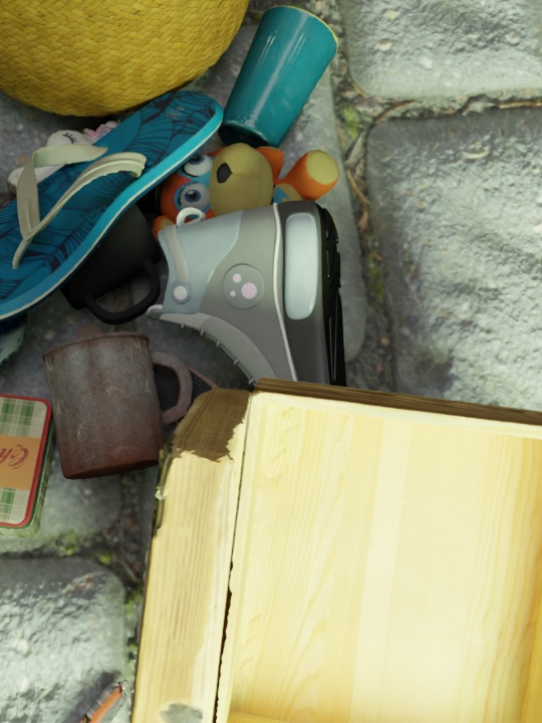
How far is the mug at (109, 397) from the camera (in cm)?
75.8
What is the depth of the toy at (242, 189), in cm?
81.1
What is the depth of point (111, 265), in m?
0.764
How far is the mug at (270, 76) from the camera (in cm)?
85.2
